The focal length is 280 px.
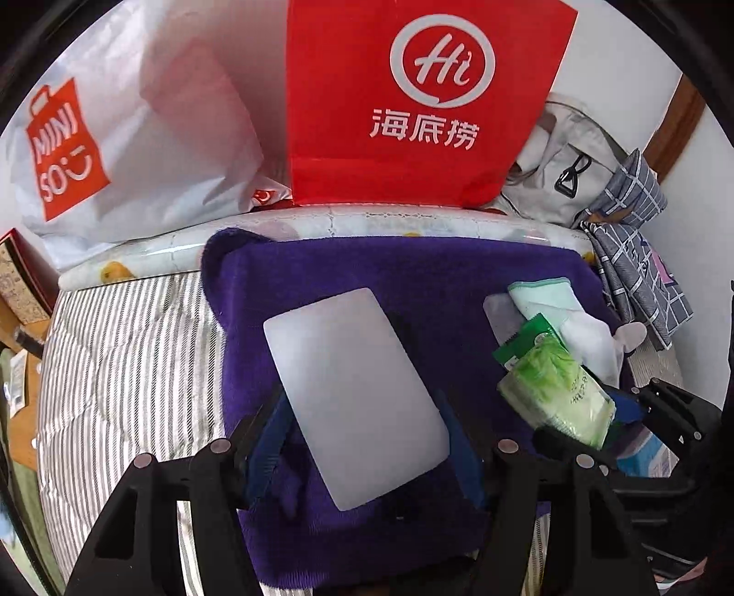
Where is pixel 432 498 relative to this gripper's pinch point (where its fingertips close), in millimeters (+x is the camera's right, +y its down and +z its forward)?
(43, 76, 14)

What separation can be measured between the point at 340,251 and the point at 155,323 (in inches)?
6.07

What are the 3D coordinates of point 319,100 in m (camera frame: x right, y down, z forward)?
(-0.032, -0.161, 0.160)

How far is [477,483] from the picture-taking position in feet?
0.21

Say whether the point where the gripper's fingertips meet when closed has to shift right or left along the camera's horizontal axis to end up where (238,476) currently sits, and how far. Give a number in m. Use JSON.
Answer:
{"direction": "left", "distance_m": 0.035}

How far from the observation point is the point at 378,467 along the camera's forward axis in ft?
0.32

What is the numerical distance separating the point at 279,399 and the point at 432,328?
5.16 inches

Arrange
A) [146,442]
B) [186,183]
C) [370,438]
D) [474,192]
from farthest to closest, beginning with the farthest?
[474,192]
[186,183]
[146,442]
[370,438]

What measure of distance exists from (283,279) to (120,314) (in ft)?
0.50

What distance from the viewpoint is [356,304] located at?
119 mm

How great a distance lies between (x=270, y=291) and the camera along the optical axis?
173 millimetres

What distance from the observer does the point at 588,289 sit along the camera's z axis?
22.8 centimetres

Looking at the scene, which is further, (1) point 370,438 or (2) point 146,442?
(2) point 146,442

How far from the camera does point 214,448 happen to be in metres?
0.07

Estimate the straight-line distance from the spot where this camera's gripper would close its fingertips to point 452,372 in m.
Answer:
0.09

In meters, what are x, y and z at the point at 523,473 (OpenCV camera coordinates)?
(0.044, 0.043, 0.060)

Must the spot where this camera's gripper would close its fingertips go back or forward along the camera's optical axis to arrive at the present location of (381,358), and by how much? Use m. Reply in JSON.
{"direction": "back", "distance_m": 0.018}

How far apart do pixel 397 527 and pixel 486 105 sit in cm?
31.4

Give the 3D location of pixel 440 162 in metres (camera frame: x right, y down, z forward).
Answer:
(0.071, -0.143, 0.222)

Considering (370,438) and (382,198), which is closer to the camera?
(370,438)

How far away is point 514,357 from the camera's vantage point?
0.19 m

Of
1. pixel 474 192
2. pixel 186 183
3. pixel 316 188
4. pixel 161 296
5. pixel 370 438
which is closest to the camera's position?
pixel 370 438

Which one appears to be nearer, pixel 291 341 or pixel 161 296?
pixel 291 341

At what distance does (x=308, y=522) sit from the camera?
0.424ft

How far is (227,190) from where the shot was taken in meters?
0.19

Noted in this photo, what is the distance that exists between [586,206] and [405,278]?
285 millimetres

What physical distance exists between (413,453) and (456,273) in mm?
157
